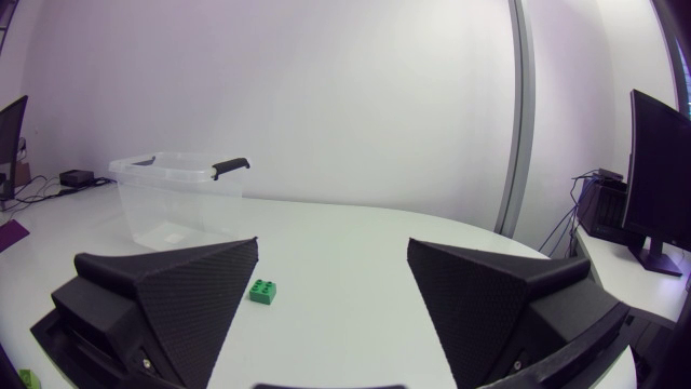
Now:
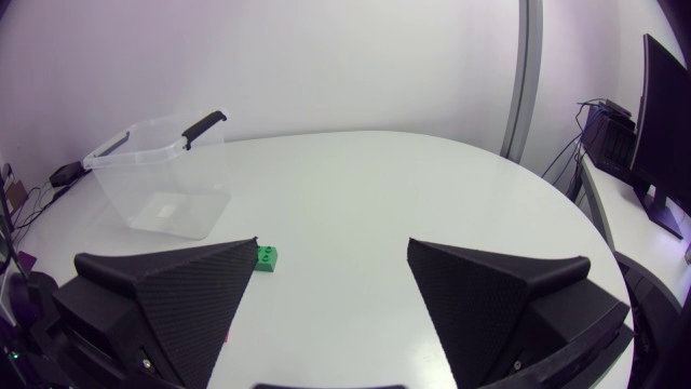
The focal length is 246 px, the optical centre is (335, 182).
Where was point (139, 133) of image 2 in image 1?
[164, 161]
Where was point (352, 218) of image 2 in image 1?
[349, 272]
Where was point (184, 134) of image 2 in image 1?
[214, 166]
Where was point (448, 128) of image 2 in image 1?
[446, 207]
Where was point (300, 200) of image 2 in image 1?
[303, 252]
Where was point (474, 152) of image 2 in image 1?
[468, 227]
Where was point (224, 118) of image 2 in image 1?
[247, 165]
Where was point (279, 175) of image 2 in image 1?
[284, 230]
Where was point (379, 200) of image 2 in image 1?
[376, 260]
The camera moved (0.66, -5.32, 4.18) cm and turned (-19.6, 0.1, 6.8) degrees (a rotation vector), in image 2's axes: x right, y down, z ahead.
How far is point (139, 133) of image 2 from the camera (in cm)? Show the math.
In image 1: (164, 161)
Lens distortion: too large to triangulate
Depth ≈ 42.4 cm
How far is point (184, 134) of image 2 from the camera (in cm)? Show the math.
In image 1: (214, 166)
Lens distortion: too large to triangulate
Depth ≈ 28.2 cm
